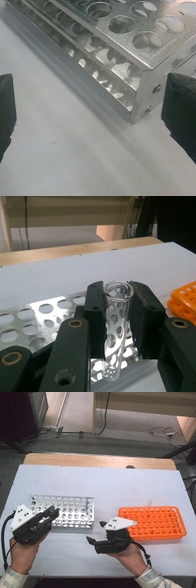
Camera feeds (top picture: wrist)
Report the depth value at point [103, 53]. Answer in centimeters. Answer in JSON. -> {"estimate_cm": 17.7}
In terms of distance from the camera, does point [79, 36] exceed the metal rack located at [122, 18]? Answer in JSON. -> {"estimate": true}
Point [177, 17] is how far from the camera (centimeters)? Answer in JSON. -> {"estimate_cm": 15.6}
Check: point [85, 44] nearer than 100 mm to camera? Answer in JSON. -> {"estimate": false}
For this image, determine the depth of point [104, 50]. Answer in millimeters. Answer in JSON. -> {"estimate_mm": 175}
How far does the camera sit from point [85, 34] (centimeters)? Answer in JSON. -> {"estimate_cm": 18.4}
